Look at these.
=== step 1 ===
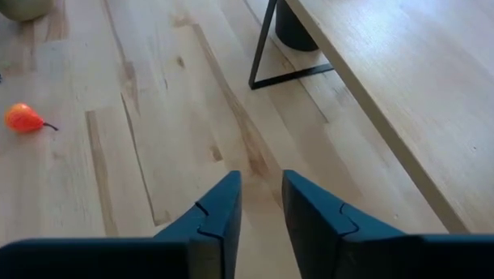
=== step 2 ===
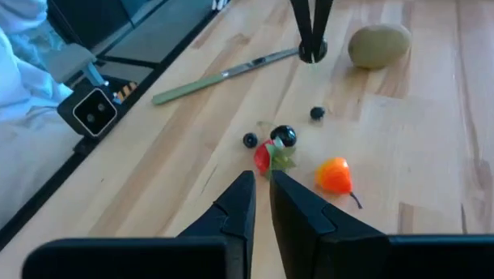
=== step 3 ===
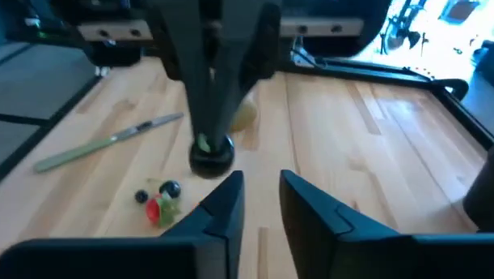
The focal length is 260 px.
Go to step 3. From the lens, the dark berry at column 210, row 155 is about 0.122 m away.
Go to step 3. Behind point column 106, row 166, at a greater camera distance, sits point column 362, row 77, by 0.275 m.
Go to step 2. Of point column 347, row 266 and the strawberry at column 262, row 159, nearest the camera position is point column 347, row 266.
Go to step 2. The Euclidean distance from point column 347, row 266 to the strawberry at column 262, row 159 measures 0.193 m.
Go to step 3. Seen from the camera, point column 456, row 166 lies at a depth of 0.428 m.
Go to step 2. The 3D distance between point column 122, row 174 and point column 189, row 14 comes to 2.446 m.
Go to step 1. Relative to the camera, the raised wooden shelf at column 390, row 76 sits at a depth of 0.181 m.
